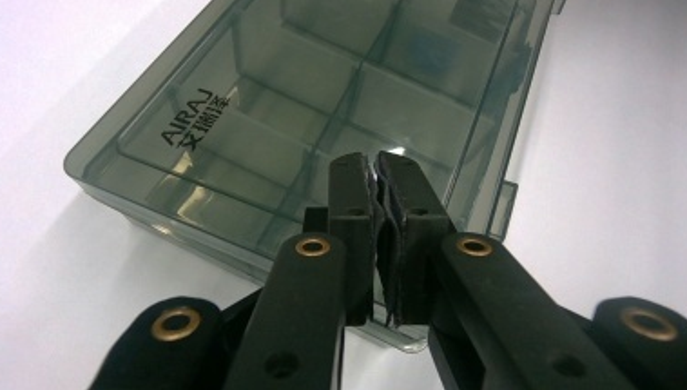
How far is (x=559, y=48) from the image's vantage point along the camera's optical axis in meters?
0.265

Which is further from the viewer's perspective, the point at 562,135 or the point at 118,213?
the point at 562,135

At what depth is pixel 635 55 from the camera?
27.6 centimetres

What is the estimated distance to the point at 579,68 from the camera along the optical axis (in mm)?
259

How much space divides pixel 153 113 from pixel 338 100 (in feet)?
0.295

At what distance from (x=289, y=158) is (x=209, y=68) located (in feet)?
0.209

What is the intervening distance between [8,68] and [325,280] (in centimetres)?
21.5

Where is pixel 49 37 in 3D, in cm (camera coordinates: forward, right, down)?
(20.1, -15.1, -8.1)

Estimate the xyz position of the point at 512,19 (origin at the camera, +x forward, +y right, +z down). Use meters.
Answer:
(0.218, 0.093, -0.097)

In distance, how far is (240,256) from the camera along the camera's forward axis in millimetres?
127

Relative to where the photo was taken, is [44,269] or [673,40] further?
[673,40]

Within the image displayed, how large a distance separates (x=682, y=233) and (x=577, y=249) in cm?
6.8

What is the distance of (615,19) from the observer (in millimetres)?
291

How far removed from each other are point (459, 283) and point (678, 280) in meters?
0.201

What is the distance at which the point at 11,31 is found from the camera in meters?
0.199

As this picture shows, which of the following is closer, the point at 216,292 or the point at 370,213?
the point at 370,213

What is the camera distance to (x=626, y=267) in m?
0.197

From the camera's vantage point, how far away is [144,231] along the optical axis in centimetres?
16.6

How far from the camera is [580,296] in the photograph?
18.6 centimetres

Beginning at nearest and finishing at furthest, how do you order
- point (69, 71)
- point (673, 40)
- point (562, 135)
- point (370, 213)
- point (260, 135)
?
point (370, 213) < point (260, 135) < point (69, 71) < point (562, 135) < point (673, 40)

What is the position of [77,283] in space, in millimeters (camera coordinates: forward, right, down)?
(153, -106, 35)

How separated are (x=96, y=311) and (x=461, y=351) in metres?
0.141

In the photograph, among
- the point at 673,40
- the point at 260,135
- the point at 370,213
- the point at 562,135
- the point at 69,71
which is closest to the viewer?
the point at 370,213
